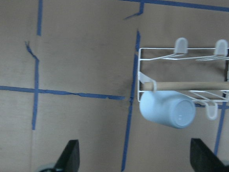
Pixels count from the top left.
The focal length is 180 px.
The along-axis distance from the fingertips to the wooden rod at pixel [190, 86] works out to twelve centimetres.
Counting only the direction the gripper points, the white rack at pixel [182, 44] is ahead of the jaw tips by fourteen centimetres.
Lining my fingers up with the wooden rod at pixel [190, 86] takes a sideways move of nine centimetres right.
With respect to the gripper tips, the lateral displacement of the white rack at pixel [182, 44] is nine centimetres right.
